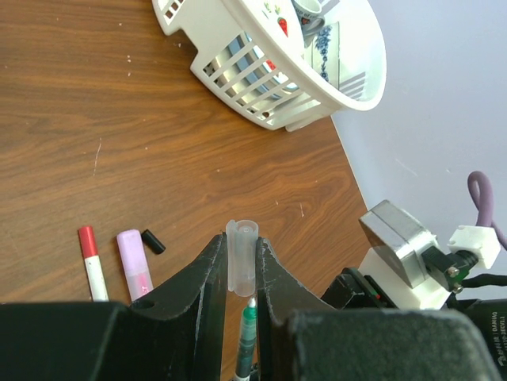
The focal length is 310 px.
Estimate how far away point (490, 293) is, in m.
0.641
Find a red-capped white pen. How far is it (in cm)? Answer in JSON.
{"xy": [92, 263], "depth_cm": 29.5}
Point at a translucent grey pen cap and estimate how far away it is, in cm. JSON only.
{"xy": [242, 258], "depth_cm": 15.0}
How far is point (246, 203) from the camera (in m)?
0.462
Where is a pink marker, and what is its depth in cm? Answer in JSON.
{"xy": [135, 263], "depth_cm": 31.4}
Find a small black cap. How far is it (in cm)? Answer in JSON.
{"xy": [153, 240], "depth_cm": 34.1}
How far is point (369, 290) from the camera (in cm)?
20.6
